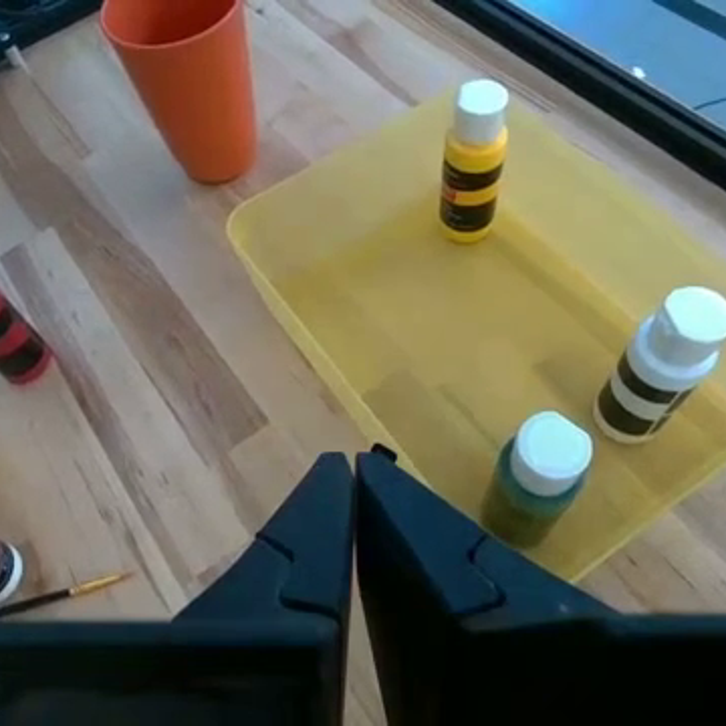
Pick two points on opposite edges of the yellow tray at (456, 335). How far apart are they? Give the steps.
Physical size ≈ 26.7 cm
Edges: (313, 167), (709, 476)
Apparent size = √((709 − 313)² + (476 − 167)²) = 502 px
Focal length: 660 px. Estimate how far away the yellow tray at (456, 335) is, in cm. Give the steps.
Depth = focal length × physical size ÷ apparent size = 660 × 26.7 ÷ 502 = 35.1 cm
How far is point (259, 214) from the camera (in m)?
0.38
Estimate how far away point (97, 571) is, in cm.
34.6
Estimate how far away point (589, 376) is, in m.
0.36
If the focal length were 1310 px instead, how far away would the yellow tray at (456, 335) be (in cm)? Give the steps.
Depth = focal length × physical size ÷ apparent size = 1310 × 26.7 ÷ 502 = 69.7 cm
